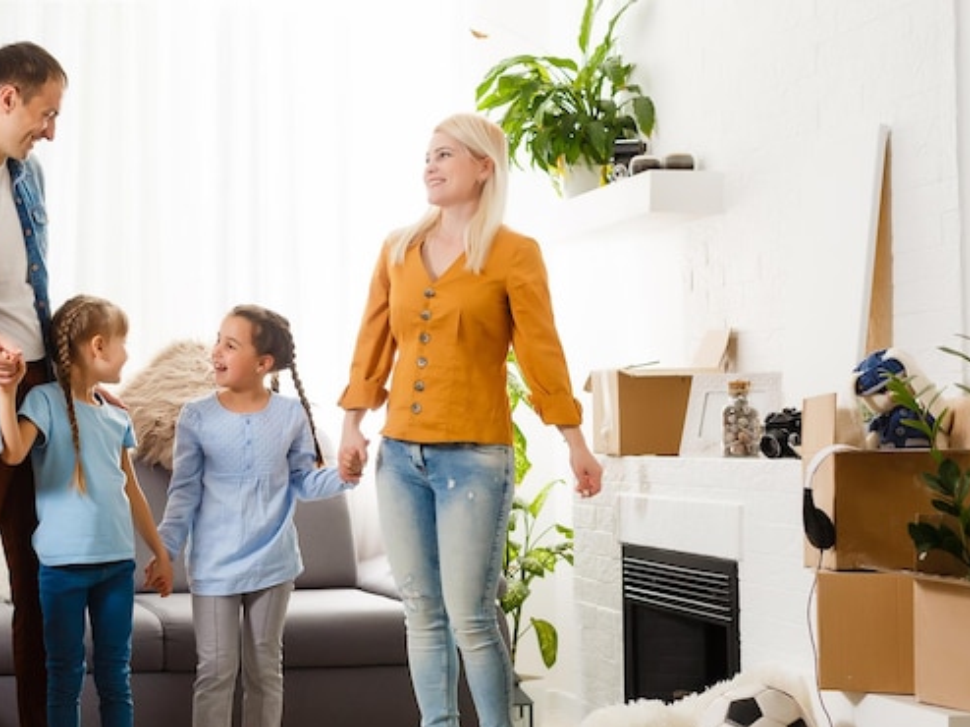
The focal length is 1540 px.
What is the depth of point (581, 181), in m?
4.29
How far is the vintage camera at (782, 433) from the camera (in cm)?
322.3
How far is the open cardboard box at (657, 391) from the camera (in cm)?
366.6
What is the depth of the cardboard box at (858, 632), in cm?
266.2
